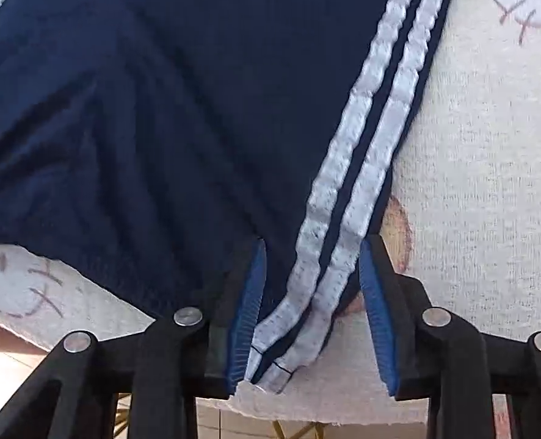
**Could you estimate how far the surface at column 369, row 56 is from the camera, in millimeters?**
Depth: 165 millimeters.

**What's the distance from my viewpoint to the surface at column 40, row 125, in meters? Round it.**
About 0.18 meters.

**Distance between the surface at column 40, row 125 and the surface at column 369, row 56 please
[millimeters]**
My estimate is 187 millimeters.

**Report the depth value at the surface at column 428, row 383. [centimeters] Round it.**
It's about 7 centimeters away.

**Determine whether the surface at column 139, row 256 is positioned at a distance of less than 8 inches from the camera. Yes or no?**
Yes.

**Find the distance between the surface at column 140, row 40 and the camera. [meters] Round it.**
Its depth is about 0.18 meters.

